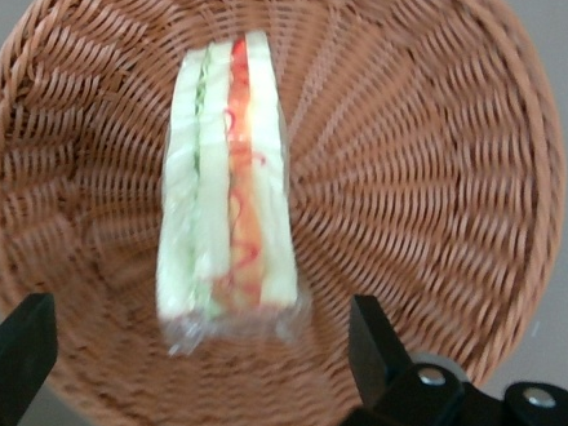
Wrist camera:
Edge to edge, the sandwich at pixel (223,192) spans 52 millimetres.
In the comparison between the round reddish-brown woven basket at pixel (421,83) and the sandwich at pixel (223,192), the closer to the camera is the sandwich.
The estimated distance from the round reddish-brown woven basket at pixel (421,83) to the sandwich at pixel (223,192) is 147 millimetres.
